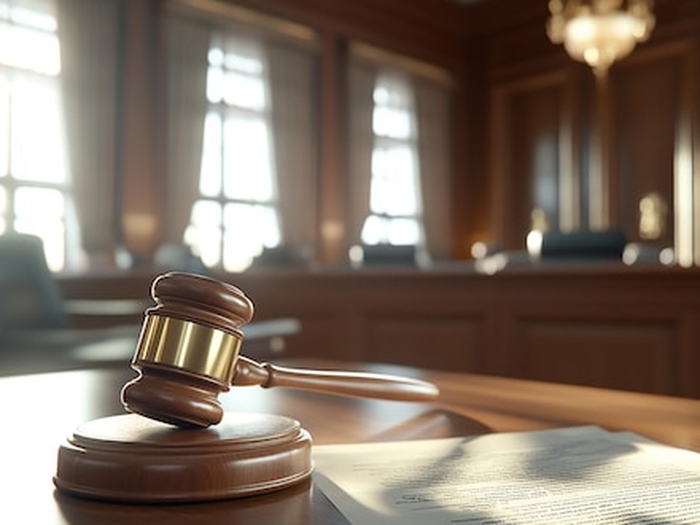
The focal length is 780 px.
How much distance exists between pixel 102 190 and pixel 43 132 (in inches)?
23.1

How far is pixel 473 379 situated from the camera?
1290 millimetres

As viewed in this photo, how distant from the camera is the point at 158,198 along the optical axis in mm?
6616

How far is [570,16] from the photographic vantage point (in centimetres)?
577

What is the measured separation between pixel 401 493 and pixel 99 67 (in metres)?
6.34

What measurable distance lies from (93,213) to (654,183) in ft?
16.9

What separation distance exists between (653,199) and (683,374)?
5265 mm

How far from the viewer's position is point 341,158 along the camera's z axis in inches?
316

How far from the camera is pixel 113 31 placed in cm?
646

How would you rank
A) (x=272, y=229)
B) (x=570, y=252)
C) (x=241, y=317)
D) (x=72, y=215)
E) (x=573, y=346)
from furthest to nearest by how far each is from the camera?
1. (x=272, y=229)
2. (x=72, y=215)
3. (x=570, y=252)
4. (x=573, y=346)
5. (x=241, y=317)

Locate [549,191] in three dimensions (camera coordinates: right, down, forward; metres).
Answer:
(2.20, -0.78, 8.51)

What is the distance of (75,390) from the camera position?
3.87 ft

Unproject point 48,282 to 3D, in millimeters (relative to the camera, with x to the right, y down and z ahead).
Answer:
(-1309, 89, 3508)

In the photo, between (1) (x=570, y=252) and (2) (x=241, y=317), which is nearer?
(2) (x=241, y=317)

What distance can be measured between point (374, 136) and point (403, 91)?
716 mm

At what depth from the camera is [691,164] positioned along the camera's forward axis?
718 centimetres

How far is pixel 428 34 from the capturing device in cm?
888

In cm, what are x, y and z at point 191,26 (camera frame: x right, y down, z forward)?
(-136, -204, 693)

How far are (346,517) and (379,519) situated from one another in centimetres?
2

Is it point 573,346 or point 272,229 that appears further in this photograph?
point 272,229

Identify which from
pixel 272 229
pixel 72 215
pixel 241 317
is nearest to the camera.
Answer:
pixel 241 317

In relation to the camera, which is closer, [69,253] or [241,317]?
[241,317]

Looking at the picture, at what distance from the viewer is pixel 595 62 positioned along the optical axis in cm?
584
